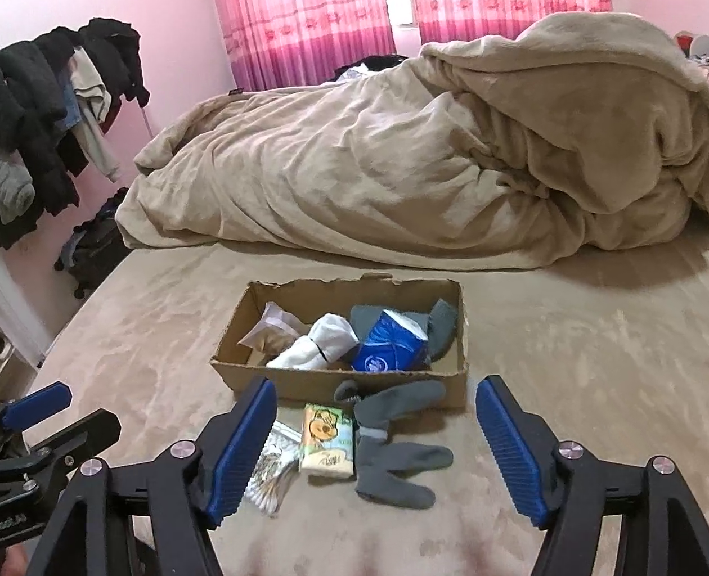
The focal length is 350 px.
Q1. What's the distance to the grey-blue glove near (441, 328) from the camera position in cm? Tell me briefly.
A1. Approximately 35.3 centimetres.

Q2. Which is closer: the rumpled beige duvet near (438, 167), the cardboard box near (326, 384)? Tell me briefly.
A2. The cardboard box.

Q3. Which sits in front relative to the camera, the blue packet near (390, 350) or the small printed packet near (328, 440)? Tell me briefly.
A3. The small printed packet is nearer.

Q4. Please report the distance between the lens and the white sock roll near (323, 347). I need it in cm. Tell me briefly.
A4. About 33.8 centimetres from the camera.

